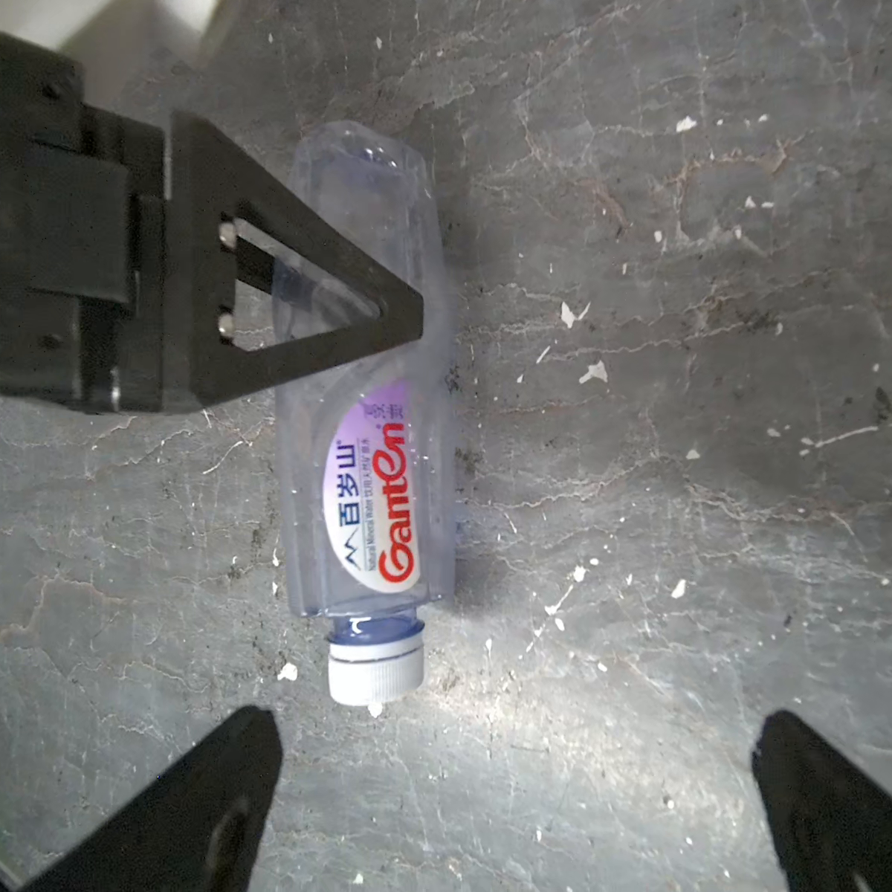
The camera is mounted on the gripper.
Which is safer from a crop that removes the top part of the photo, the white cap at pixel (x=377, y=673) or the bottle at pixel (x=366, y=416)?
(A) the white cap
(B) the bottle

A

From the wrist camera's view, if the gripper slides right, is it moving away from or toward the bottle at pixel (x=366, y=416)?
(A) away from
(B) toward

A

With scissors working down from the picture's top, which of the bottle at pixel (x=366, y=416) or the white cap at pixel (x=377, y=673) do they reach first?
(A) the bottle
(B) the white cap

A

